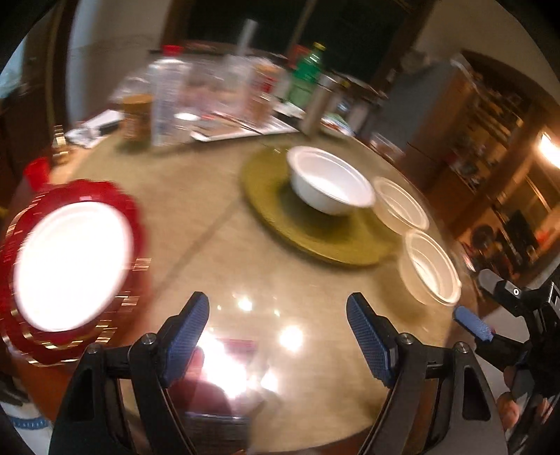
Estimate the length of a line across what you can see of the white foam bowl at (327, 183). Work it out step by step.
Physical size ~ 13.5 cm
Edges: (287, 160), (368, 206)
Apparent size = sqrt((368 - 287)**2 + (206 - 160)**2) = 93 px
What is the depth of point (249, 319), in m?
0.22
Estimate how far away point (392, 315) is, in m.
0.29
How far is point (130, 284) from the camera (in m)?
0.13
